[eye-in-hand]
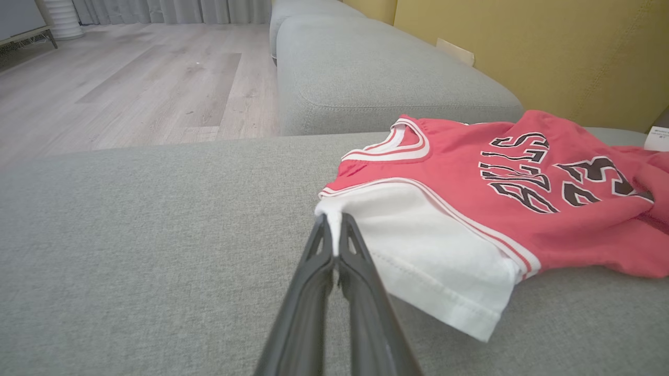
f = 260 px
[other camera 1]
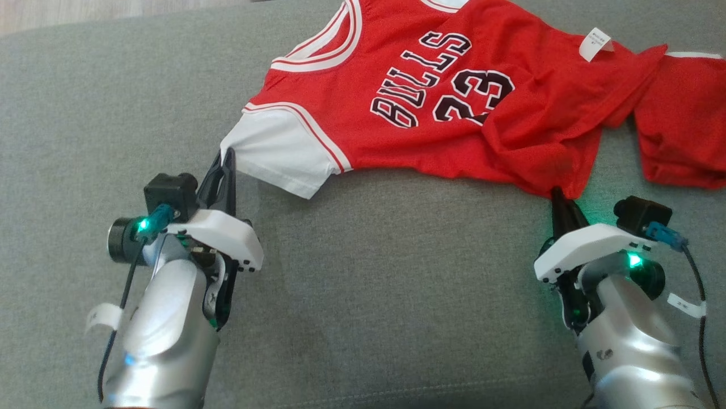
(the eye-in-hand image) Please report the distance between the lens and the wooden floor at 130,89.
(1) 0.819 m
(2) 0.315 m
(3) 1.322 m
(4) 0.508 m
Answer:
3
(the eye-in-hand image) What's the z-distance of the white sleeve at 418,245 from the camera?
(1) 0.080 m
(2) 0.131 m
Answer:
2
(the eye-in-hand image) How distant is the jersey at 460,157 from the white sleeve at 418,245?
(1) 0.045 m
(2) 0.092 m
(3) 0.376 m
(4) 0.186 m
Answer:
4
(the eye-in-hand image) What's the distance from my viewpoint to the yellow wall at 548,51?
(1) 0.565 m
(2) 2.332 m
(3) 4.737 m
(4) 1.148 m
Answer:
1
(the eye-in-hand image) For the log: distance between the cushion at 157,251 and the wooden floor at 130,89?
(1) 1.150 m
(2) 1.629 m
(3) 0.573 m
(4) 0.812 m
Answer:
2
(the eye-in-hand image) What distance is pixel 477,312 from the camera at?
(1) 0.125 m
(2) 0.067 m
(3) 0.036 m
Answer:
1
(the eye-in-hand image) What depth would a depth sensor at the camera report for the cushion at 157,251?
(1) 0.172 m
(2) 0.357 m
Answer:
1
